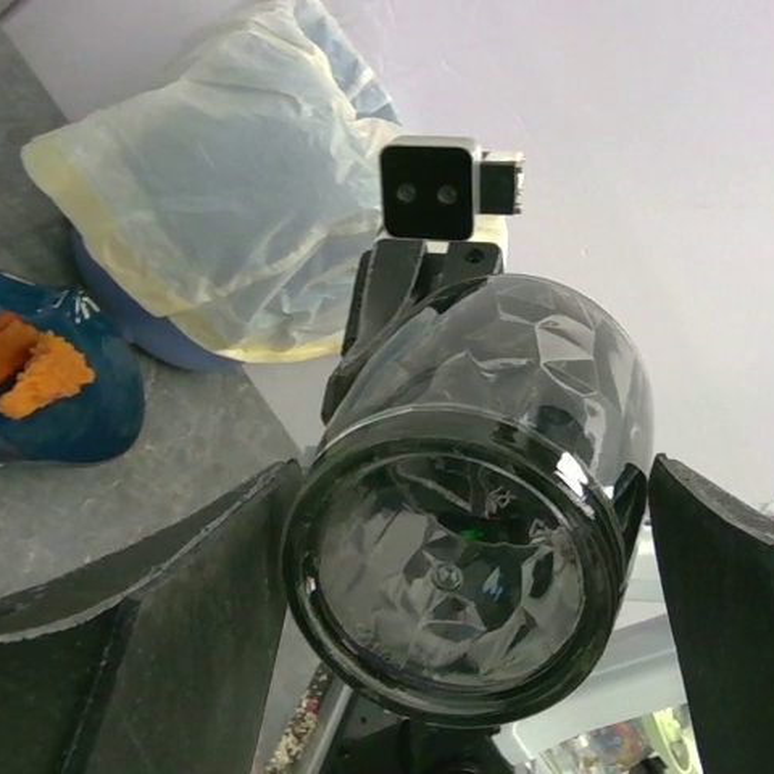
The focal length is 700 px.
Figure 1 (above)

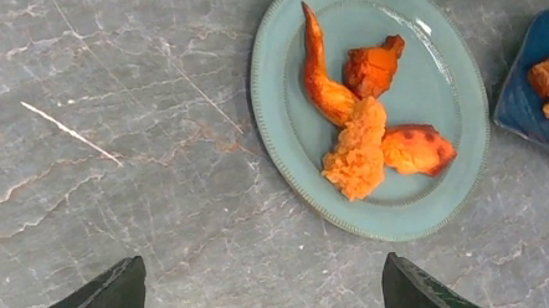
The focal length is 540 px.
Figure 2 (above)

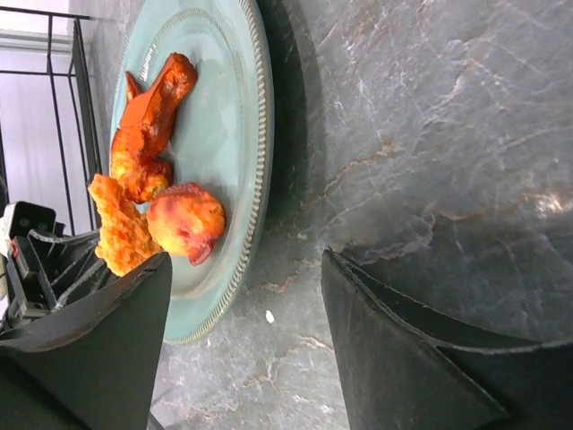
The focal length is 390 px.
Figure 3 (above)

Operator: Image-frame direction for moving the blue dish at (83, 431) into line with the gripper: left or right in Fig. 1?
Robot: right
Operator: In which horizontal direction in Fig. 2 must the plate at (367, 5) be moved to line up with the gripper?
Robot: left
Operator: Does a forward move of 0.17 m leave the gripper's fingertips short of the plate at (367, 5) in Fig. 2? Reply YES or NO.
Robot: YES
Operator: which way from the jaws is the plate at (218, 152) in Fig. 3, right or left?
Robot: left
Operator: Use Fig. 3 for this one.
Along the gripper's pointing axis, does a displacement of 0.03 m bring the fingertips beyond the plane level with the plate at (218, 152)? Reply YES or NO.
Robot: NO
